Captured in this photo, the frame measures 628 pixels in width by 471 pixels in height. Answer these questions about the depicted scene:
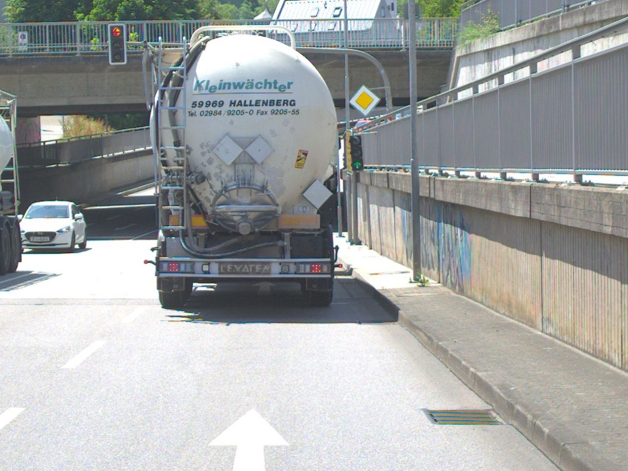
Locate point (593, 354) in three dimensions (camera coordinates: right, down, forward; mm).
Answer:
(2457, 1039, 14794)

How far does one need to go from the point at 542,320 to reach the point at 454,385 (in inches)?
152

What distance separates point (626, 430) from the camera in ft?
33.1

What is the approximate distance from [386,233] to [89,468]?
3601 cm

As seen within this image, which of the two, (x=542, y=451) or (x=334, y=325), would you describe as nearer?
(x=542, y=451)

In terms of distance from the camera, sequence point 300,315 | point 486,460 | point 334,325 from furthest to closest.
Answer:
1. point 300,315
2. point 334,325
3. point 486,460

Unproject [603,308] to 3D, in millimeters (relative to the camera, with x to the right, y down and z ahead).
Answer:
(2456, 613, 14234)

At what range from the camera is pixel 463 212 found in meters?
25.2

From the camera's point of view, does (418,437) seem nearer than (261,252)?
Yes

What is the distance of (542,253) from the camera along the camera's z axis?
17545 millimetres

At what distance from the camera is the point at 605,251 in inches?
558

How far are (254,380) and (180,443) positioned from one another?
12.7 ft

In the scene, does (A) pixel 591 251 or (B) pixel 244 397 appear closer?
(B) pixel 244 397

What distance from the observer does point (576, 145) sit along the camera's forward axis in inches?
629

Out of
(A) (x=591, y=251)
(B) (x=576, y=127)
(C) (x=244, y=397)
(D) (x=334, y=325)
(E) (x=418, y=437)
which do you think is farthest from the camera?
(D) (x=334, y=325)

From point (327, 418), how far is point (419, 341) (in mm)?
6782

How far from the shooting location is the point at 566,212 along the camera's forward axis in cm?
1557

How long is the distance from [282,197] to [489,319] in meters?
3.69

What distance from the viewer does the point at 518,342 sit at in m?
16.3

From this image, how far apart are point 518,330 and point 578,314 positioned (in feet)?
6.61

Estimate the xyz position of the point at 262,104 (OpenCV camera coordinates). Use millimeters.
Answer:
(-656, -1670, 21552)

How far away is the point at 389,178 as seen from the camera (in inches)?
1612

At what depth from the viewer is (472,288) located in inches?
964
